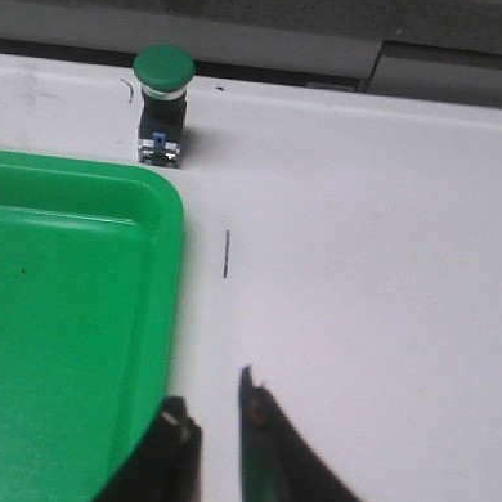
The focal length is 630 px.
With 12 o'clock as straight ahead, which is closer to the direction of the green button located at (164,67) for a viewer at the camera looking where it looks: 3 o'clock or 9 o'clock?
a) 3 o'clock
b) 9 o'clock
b
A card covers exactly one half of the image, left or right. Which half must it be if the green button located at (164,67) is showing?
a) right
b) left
a
